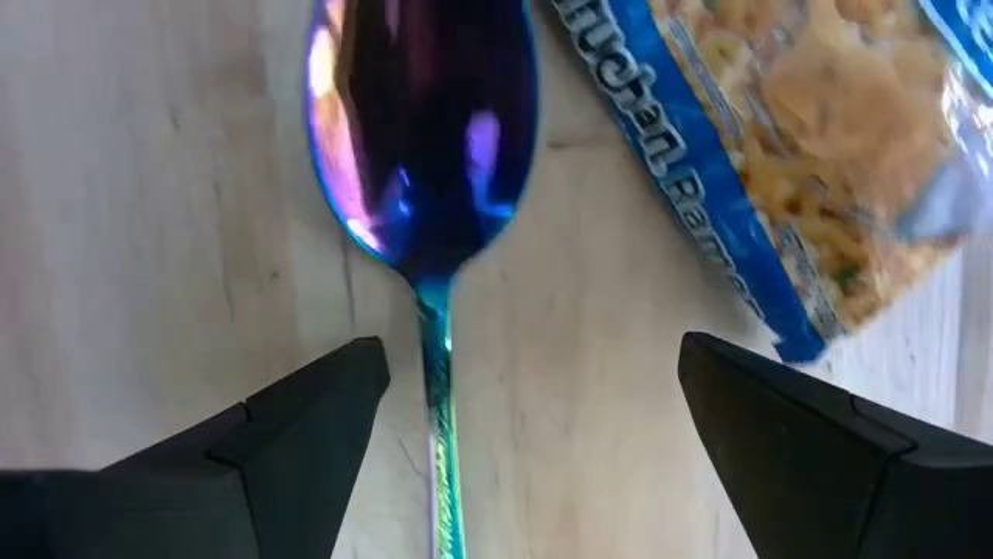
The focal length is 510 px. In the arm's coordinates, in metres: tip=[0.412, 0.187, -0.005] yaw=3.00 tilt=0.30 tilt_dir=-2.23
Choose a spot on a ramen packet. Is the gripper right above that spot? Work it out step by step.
Ramen packet: at (804, 107)
Going straight down, the gripper lands at: (534, 353)
Error right in the picture ≈ 0.045 m
Error up in the picture ≈ 0.051 m
Picture right, in the arm's axes = (cos(yaw), sin(yaw)) = (cos(3.00), sin(3.00)) = (-0.990, 0.141)
Picture up, in the arm's axes = (-sin(yaw), cos(yaw)) = (-0.141, -0.990)
Move = error right × picture right + error up × picture up = 0.045 × (-0.990, 0.141) + 0.051 × (-0.141, -0.990) = (-0.052, -0.044) m
Target = tip + move = (0.412, 0.187) + (-0.052, -0.044) = (0.360, 0.143) m
Length of the move = √((-0.052)² + (-0.044)²) = 0.068 m
Lined up (within 0.02 m)? 0.068 ≥ 0.02, so no
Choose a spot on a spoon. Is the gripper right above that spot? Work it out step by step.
Spoon: at (422, 78)
Going straight down, the gripper lands at: (534, 353)
Error right in the picture ≈ -0.025 m
Error up in the picture ≈ 0.055 m
Picture right, in the arm's axes = (cos(yaw), sin(yaw)) = (cos(3.00), sin(3.00)) = (-0.990, 0.141)
Picture up, in the arm's axes = (-sin(yaw), cos(yaw)) = (-0.141, -0.990)
Move = error right × picture right + error up × picture up = -0.025 × (-0.990, 0.141) + 0.055 × (-0.141, -0.990) = (0.017, -0.058) m
Target = tip + move = (0.412, 0.187) + (0.017, -0.058) = (0.429, 0.129) m
Length of the move = √(0.017² + (-0.058)²) = 0.060 m
Lined up (within 0.02 m)? 0.060 ≥ 0.02, so no
